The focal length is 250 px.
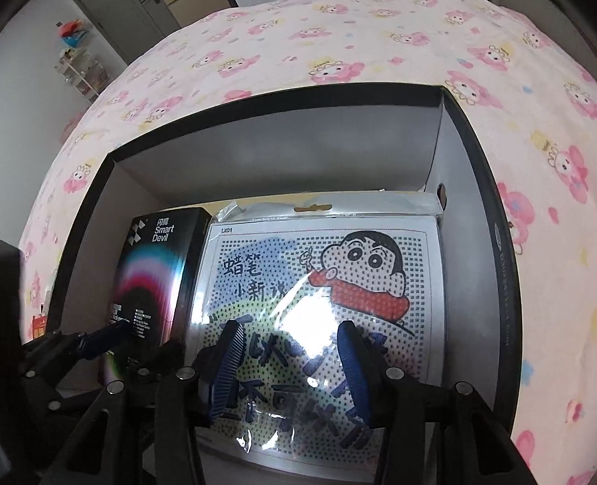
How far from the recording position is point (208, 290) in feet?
0.549

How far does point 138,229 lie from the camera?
0.691ft

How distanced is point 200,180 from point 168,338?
148 mm

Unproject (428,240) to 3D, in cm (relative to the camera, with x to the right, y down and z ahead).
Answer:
(8.3, -0.3, 14.1)

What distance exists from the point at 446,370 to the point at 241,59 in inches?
21.67

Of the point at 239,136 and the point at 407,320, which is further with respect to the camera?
the point at 239,136

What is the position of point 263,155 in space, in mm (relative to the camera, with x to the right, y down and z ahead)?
(-28, -70, 189)

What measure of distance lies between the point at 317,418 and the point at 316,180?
17.9 centimetres

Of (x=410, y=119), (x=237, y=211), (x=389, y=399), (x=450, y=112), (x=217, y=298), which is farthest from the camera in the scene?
(x=237, y=211)

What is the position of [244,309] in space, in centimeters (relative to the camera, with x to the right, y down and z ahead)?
(-3.5, 4.4, 15.4)

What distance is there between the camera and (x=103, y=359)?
6.37 inches

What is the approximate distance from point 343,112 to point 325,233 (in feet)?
0.269

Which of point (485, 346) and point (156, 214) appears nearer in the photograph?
point (485, 346)

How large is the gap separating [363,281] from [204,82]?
460mm

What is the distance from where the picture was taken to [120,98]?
1.653 feet

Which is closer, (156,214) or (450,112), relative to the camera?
(450,112)

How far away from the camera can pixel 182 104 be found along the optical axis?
358 mm

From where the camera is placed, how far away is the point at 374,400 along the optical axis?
0.063m

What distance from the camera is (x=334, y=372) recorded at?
12.3 centimetres

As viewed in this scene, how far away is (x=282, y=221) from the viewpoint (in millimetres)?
175

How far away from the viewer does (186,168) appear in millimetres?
207

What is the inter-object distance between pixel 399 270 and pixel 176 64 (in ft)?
2.521

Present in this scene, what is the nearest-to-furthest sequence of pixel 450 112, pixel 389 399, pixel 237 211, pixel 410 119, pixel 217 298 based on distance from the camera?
pixel 389 399 → pixel 450 112 → pixel 410 119 → pixel 217 298 → pixel 237 211
